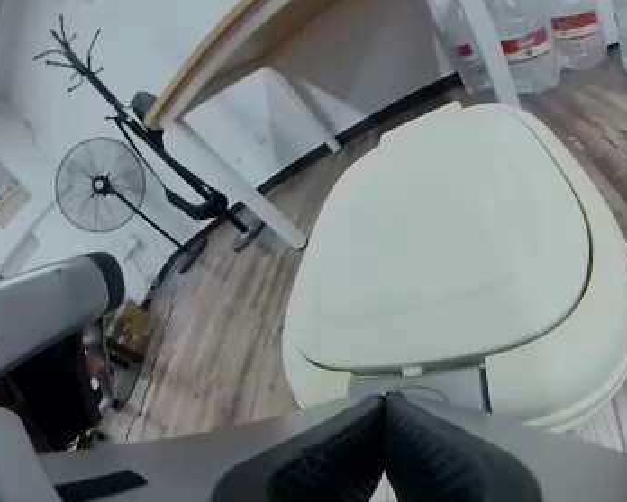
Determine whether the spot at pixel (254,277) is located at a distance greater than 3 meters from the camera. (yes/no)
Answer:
no
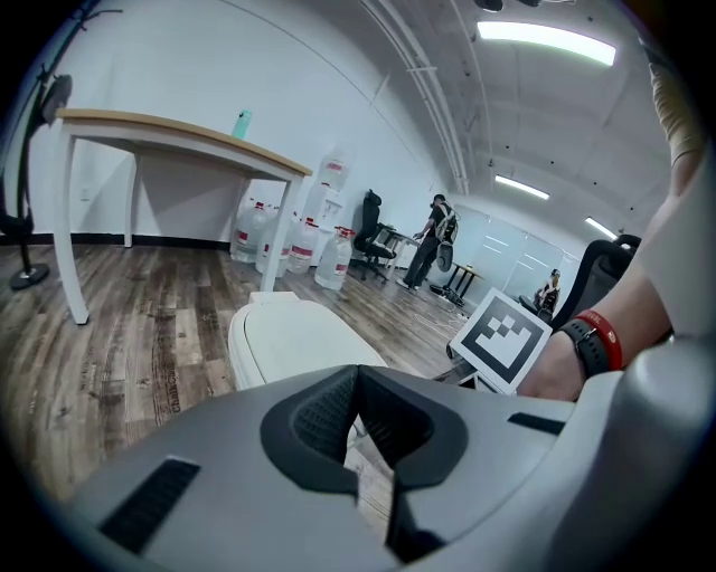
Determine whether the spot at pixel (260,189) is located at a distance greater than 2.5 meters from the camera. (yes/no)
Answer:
no
